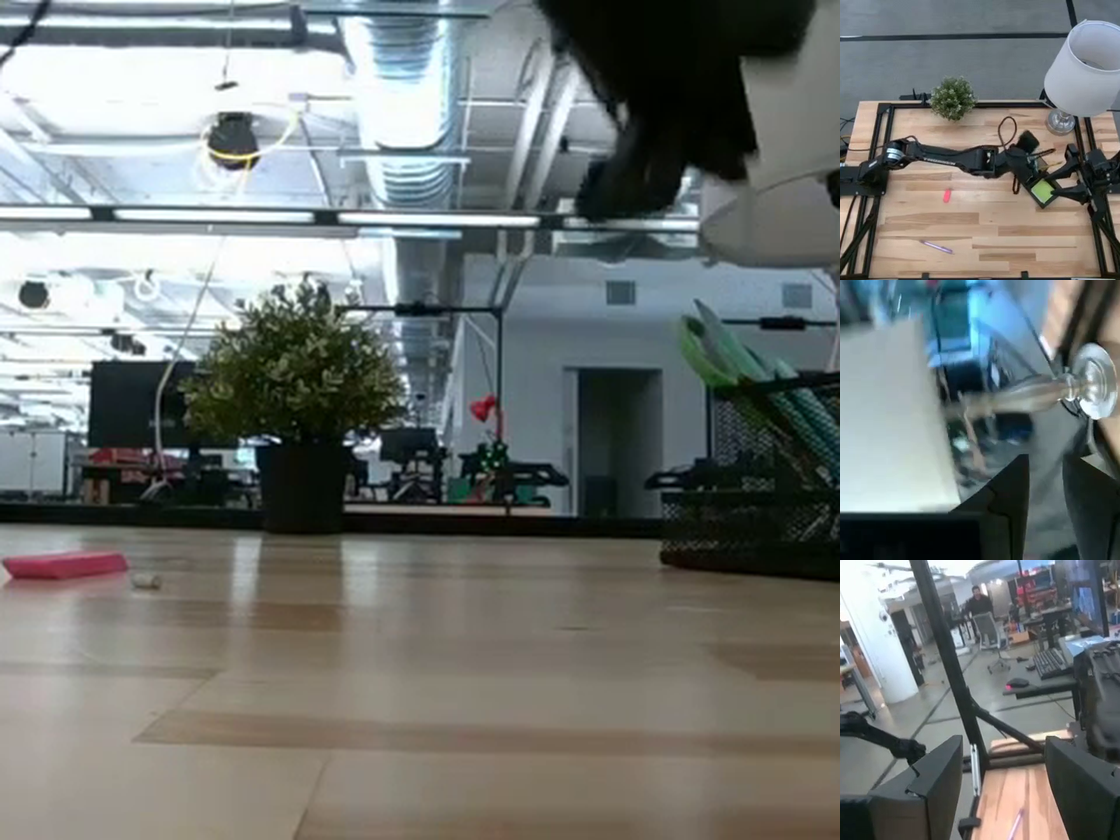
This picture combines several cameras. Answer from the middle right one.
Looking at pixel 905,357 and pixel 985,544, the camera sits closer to pixel 985,544.
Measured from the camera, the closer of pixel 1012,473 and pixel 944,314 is pixel 1012,473.
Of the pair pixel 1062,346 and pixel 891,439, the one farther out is pixel 1062,346.
